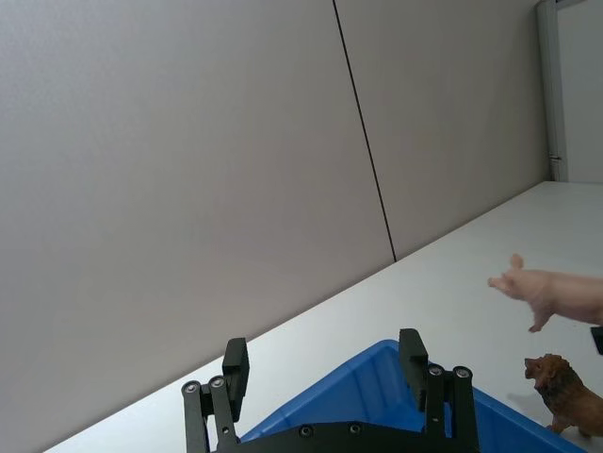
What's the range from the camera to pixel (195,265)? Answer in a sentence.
The depth of pixel (195,265) is 499mm.
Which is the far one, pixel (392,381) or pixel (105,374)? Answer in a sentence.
From the camera's viewpoint, the farther of pixel (392,381) and pixel (105,374) is pixel (105,374).
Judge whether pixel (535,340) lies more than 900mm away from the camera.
no
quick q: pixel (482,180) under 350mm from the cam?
no
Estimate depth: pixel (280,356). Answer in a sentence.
The camera sees pixel (280,356) at a depth of 491mm.
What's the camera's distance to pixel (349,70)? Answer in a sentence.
In this image, the depth of pixel (349,70) is roughly 561mm.
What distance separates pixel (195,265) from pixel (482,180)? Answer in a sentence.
The 3D distance between pixel (195,265) and pixel (482,180) comes to 565mm.
